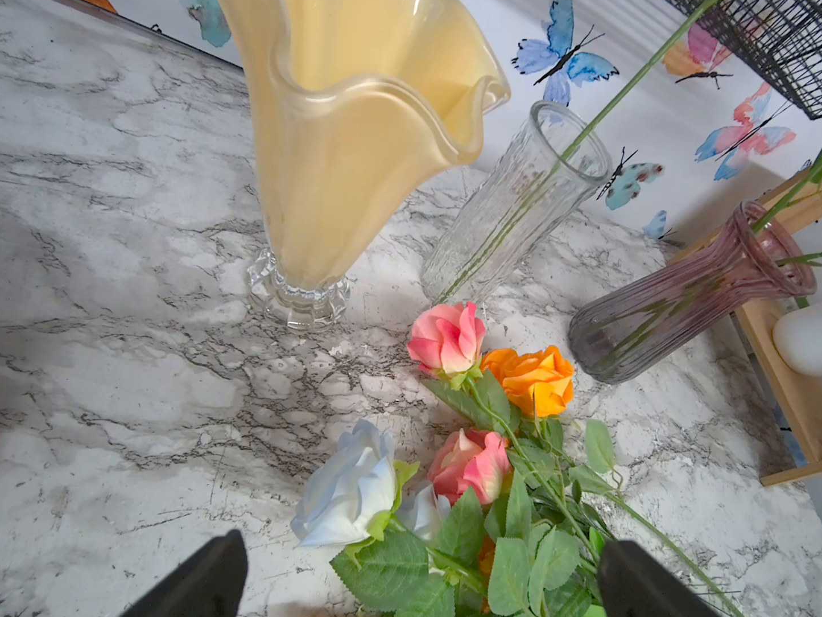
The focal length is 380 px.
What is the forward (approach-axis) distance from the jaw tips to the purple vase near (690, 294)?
28.8 centimeters

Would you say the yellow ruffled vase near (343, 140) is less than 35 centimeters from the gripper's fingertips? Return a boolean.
true

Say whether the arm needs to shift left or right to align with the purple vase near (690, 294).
right

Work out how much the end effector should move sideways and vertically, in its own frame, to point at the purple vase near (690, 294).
26.2 centimeters to the right / 4.3 centimeters down

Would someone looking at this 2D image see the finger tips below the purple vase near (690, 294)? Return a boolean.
true

